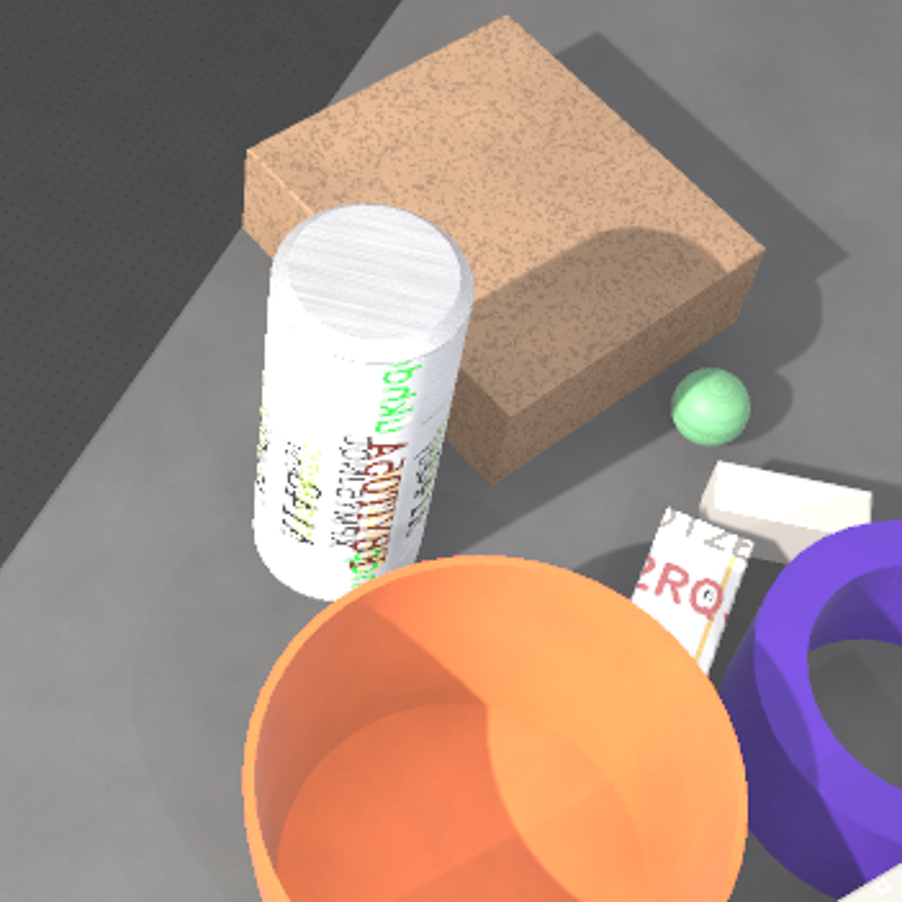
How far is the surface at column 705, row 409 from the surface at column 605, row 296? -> 5.0 cm
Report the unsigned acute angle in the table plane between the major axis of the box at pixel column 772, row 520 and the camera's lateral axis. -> 9°
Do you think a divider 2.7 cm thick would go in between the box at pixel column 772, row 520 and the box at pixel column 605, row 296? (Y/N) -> Y
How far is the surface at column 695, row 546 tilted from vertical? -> 90°
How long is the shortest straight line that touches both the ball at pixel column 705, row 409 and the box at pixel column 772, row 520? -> 1.6 cm
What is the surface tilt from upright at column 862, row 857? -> 0°
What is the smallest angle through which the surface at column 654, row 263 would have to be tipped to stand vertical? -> 90°
